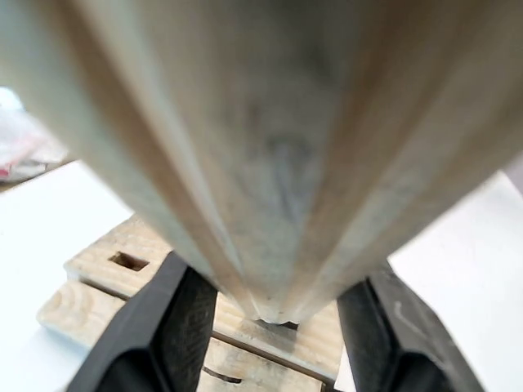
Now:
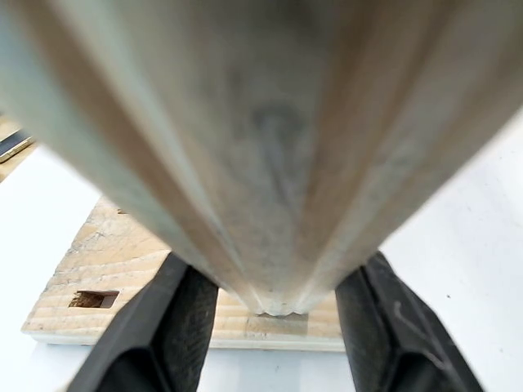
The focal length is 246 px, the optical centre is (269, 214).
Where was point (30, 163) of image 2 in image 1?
hidden
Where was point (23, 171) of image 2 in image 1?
hidden
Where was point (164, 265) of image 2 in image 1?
on the gripper
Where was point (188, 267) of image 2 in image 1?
on the gripper
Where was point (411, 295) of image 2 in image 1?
on the gripper
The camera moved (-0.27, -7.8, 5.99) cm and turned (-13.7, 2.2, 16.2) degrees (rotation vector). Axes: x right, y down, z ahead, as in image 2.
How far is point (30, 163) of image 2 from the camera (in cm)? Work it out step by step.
Match in image 1: hidden, so can't triangulate
Depth by eye ≈ 31.2 cm
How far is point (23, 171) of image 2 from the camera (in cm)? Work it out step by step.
Match in image 1: hidden, so can't triangulate
Depth by eye ≈ 30.5 cm
